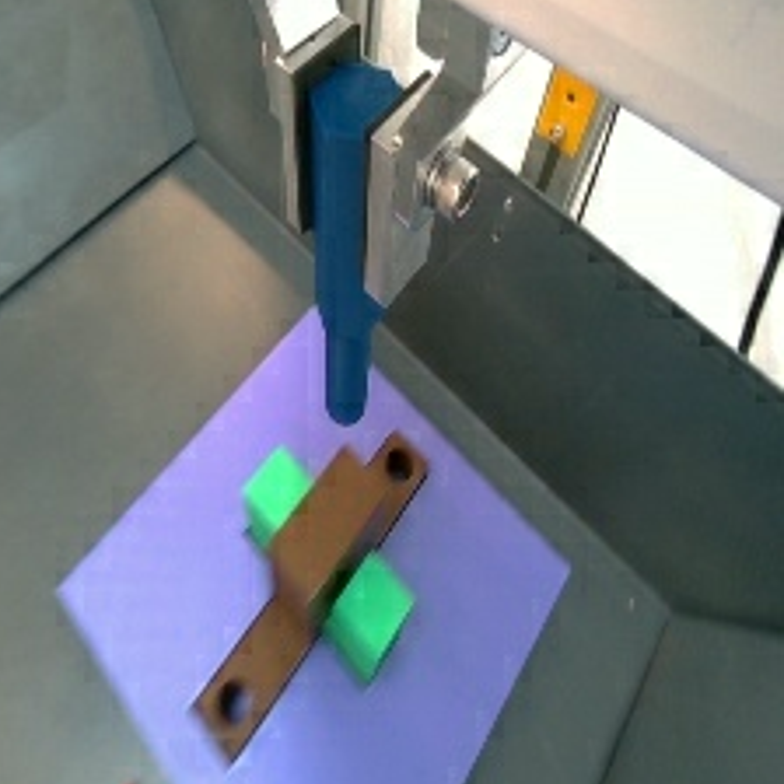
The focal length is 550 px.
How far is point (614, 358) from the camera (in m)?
0.364
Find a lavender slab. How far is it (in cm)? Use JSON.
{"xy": [169, 589], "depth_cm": 33.7}
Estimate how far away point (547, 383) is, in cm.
40.4
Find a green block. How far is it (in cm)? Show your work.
Location: (365, 621)
Endpoints: (343, 656), (393, 576)
Size in pixels = √((393 − 343)² + (656 − 576)²) = 94 px
Actual size ≈ 5.2 cm
Depth = focal length × actual size / size in pixels = 550 × 5.2 / 94 = 30.4 cm
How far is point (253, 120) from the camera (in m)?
0.509
